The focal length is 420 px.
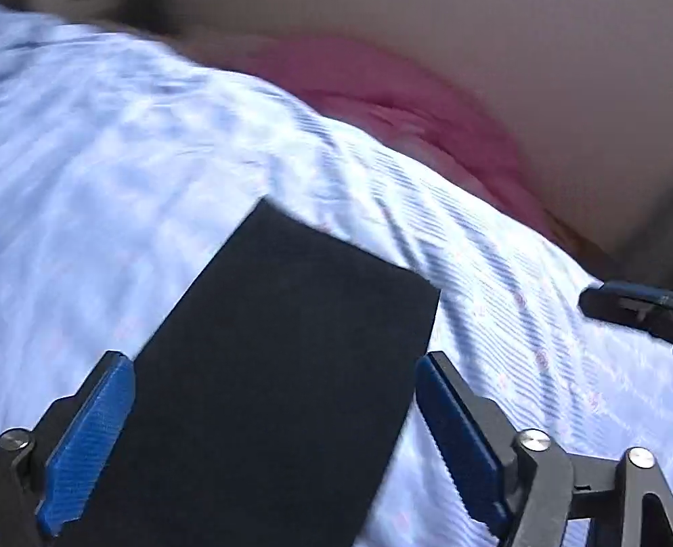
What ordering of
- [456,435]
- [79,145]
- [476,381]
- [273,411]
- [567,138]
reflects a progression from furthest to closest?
[567,138]
[79,145]
[476,381]
[273,411]
[456,435]

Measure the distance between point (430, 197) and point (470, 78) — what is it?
90.9cm

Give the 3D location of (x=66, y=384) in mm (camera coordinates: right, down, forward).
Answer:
(-193, 85, 248)

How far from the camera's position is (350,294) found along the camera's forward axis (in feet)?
1.136

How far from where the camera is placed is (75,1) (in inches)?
38.54

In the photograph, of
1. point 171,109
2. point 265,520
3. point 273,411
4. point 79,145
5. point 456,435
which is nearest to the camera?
point 456,435

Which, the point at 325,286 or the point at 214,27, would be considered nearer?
the point at 325,286

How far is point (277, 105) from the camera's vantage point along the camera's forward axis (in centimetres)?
48.5

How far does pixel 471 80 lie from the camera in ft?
3.697

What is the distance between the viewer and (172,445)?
248mm

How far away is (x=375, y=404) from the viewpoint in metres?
0.299

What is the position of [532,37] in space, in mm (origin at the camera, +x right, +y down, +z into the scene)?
(583, -640, 938)

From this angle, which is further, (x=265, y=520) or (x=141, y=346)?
(x=141, y=346)

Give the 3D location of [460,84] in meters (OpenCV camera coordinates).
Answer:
(0.403, -0.574, 1.154)

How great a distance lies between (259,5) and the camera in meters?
1.180

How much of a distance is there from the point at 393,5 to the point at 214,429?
3.988 ft

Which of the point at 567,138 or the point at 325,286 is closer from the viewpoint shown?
the point at 325,286

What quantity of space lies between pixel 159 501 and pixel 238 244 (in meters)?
0.218

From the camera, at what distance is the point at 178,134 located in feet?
1.366

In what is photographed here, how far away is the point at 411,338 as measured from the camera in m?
0.337

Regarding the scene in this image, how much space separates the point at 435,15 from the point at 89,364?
47.59 inches

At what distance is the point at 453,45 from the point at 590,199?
2.246 feet

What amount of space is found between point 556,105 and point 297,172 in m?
1.036
